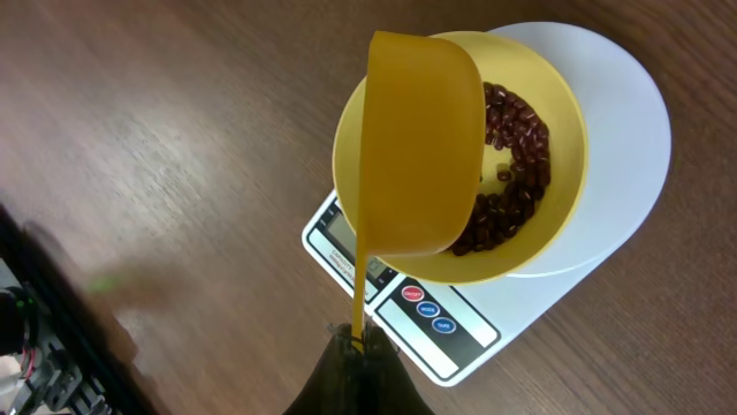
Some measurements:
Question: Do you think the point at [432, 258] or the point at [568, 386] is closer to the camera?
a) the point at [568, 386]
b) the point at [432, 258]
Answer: b

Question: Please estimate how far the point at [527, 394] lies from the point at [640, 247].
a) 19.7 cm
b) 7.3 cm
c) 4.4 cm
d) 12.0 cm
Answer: d

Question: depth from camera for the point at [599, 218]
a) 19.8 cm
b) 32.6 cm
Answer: a

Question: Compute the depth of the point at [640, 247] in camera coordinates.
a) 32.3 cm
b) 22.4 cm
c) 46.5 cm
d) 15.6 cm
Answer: b

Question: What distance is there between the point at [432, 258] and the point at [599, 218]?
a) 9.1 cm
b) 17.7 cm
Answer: a

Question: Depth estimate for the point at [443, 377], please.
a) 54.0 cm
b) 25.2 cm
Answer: b

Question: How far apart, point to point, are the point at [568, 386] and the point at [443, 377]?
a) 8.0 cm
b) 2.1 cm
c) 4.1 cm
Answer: a

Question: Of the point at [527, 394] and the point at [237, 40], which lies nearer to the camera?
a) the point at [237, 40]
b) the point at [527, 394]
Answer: b

